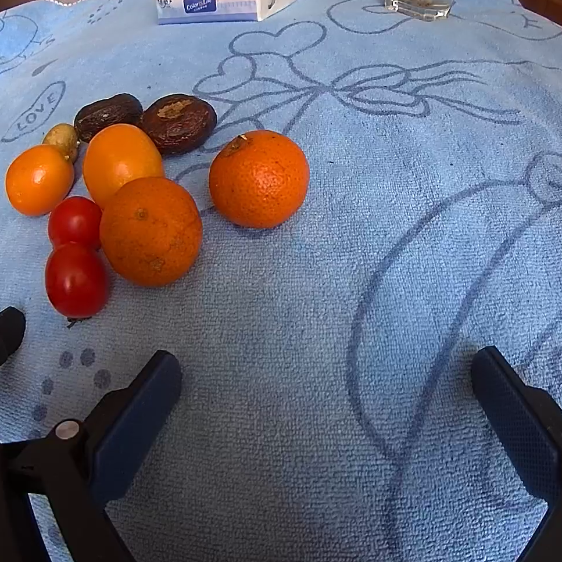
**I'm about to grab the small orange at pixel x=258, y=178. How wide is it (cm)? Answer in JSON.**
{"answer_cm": 3.7}

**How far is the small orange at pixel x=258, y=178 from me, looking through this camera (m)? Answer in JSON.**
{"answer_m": 0.119}

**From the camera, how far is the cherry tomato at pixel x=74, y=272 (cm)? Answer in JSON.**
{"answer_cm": 10.4}

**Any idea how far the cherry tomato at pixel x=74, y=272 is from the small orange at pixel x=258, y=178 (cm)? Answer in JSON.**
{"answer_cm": 7.6}

